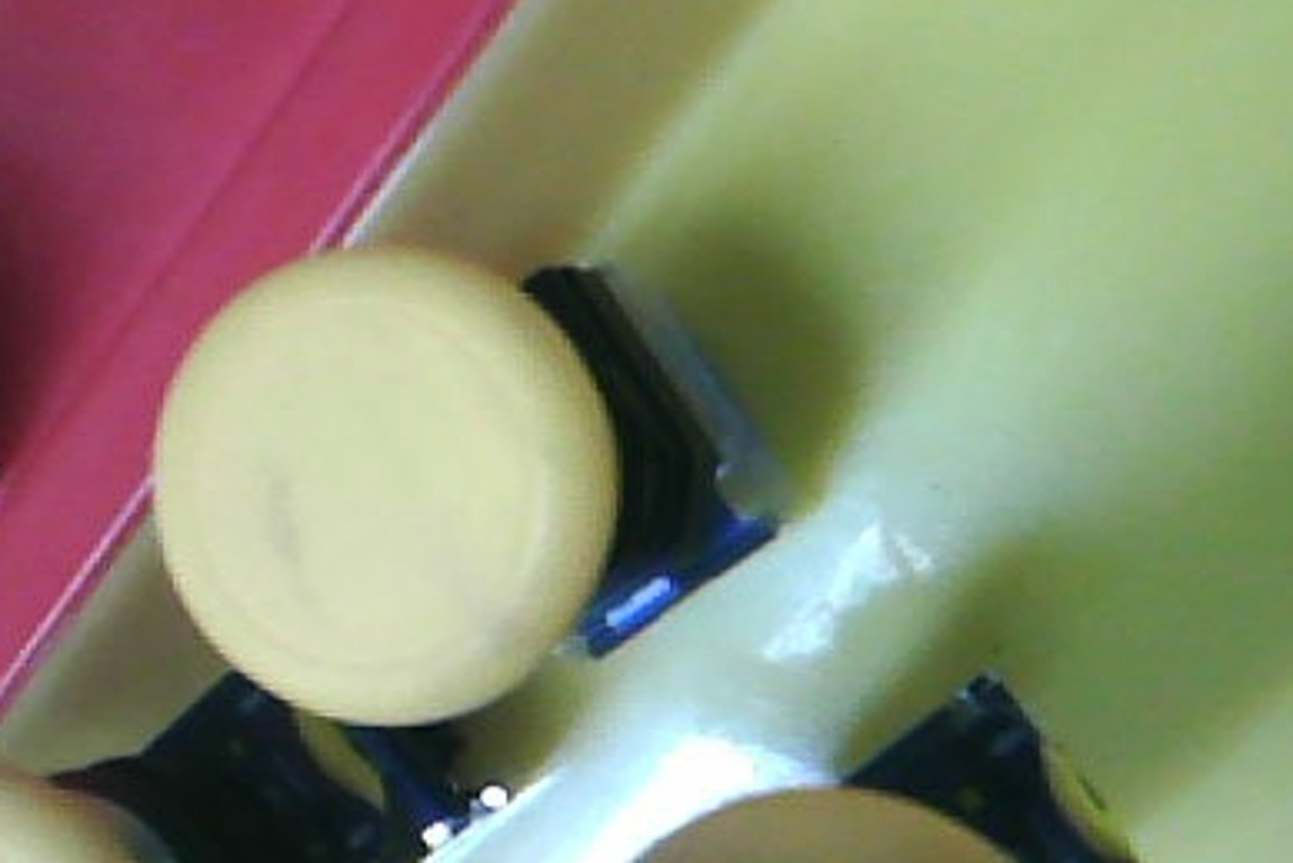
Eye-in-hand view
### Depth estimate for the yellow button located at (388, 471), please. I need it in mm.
129 mm, roughly.

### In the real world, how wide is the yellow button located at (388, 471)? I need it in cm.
My estimate is 3.7 cm.

